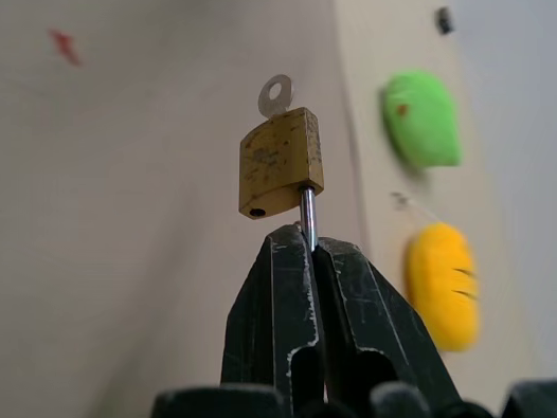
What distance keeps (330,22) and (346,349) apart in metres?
0.309

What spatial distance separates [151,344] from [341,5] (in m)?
0.315

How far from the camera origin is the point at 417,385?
57 millimetres

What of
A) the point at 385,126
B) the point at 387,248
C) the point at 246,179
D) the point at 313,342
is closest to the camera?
the point at 313,342

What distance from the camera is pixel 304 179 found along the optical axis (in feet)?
0.342

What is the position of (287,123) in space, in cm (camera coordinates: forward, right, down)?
(11.4, 0.2, -2.3)

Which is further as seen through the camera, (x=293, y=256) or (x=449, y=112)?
(x=449, y=112)

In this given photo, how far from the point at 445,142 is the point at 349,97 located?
0.090 m

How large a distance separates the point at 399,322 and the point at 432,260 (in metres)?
0.238

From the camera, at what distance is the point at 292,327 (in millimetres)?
63

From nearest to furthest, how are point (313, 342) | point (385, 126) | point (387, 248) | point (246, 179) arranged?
point (313, 342), point (246, 179), point (387, 248), point (385, 126)

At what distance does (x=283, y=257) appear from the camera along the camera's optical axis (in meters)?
0.078

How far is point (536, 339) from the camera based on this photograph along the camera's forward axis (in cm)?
49.7

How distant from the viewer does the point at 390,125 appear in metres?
0.347

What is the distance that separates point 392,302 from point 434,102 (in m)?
0.298

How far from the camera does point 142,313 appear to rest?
137 millimetres

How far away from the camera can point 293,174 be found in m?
0.107

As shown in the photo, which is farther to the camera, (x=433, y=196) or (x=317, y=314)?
(x=433, y=196)

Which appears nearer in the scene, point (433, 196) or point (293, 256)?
point (293, 256)

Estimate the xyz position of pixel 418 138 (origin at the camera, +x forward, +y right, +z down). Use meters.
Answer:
(0.335, 0.111, -0.056)

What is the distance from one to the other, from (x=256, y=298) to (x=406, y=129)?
0.296 meters

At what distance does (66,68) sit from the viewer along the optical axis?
0.143m

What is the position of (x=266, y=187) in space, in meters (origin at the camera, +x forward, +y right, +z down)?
(0.110, -0.003, -0.005)
